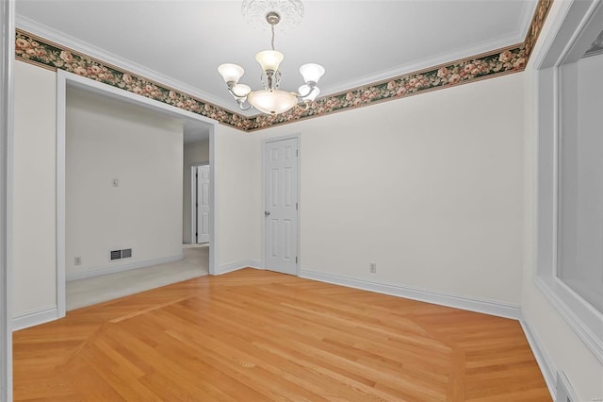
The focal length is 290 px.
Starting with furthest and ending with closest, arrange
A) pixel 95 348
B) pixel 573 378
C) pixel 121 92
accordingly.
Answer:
pixel 121 92 → pixel 95 348 → pixel 573 378

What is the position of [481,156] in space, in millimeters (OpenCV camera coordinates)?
(1867, -463, 2969)

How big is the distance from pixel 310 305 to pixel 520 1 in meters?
3.36

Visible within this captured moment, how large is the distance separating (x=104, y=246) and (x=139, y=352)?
297 cm

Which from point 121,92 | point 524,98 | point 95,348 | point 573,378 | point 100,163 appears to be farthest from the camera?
point 100,163

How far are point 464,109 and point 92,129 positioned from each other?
16.7 feet

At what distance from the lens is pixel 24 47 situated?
262 centimetres

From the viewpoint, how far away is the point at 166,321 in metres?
2.76

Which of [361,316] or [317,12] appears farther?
[361,316]

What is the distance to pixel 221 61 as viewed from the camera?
10.8 ft

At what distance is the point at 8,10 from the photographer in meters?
0.45

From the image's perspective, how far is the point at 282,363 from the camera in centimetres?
207

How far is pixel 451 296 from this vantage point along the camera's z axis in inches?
124

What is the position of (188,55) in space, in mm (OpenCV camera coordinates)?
(-1236, -1598, 3148)

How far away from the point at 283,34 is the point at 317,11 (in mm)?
431

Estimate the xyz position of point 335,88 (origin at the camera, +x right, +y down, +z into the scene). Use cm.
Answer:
(48, -156, 396)

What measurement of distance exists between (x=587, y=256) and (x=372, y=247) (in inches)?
81.3

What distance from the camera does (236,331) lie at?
2562 millimetres

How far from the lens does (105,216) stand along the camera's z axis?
4520 millimetres

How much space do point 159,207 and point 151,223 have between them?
0.33 m

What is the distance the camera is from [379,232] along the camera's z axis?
12.0 feet

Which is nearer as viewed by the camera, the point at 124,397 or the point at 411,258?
the point at 124,397

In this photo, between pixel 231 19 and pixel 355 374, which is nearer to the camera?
pixel 355 374
